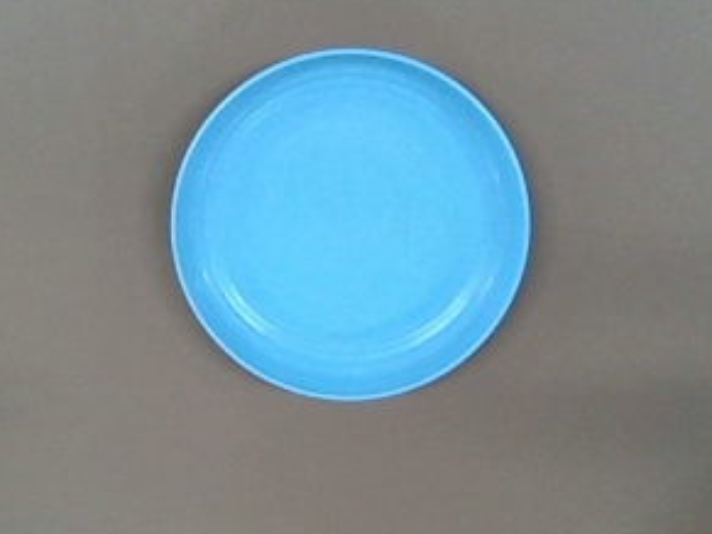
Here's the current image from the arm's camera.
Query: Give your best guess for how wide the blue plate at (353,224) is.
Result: 201 millimeters
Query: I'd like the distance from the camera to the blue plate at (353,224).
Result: 538 millimeters
